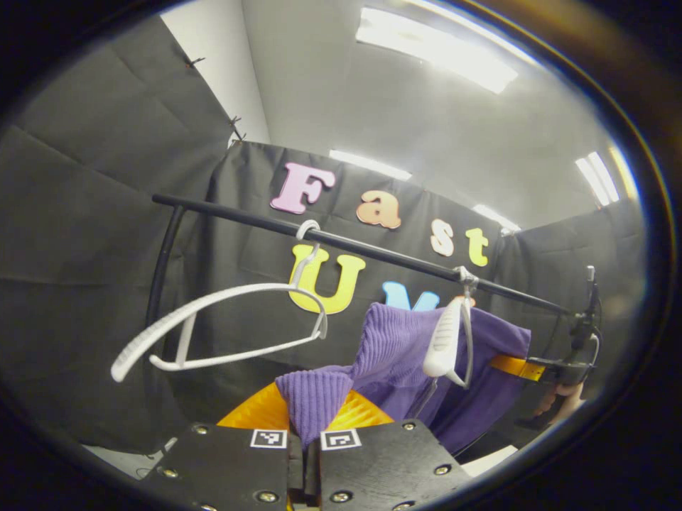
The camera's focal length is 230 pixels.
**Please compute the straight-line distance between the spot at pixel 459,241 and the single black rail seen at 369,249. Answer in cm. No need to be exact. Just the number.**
132

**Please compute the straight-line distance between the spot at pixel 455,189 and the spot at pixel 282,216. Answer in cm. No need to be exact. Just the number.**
313

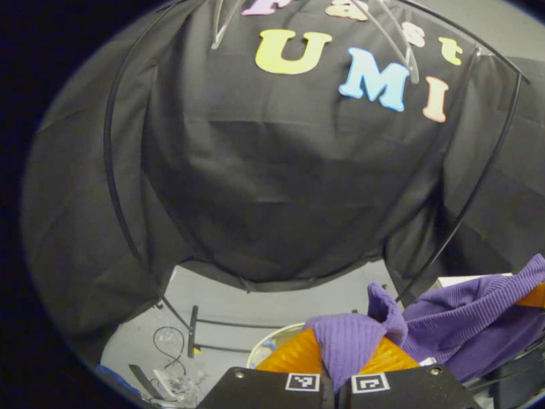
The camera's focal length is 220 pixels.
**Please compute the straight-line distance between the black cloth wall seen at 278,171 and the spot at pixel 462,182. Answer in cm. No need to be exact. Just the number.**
99

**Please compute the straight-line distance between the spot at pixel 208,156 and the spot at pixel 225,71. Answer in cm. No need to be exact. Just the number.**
45

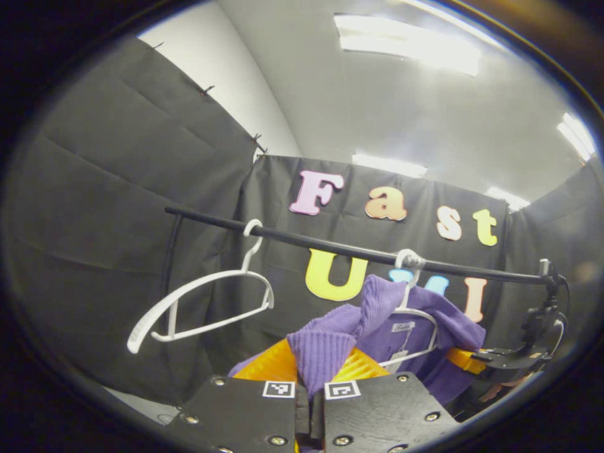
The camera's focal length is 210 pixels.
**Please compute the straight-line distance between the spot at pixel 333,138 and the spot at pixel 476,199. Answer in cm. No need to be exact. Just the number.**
223

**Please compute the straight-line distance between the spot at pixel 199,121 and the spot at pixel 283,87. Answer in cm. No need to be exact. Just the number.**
159

